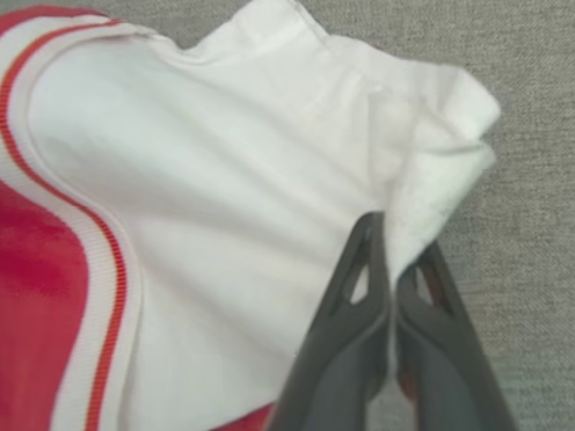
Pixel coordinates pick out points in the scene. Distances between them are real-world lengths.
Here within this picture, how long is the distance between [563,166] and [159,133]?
101 mm

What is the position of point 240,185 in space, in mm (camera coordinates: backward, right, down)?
(-129, -10, -7)

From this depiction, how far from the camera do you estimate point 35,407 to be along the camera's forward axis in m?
0.142

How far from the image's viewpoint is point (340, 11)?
169 mm

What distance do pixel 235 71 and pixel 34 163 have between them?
5.3 cm

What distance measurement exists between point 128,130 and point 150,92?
0.011 meters

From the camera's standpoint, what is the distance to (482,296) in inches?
5.62

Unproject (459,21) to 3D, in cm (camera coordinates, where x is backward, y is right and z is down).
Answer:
(-15.7, 5.0, -5.6)

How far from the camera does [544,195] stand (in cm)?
14.2

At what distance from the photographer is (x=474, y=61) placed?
0.153 metres

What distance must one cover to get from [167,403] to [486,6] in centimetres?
13.5

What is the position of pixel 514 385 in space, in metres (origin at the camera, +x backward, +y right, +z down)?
(-0.138, 0.056, 0.042)

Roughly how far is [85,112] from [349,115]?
59mm

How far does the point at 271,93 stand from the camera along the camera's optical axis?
14.5cm

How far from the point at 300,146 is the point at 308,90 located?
0.020 metres

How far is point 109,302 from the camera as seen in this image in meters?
0.143

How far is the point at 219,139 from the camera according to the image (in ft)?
0.429

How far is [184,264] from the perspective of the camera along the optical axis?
13.6cm
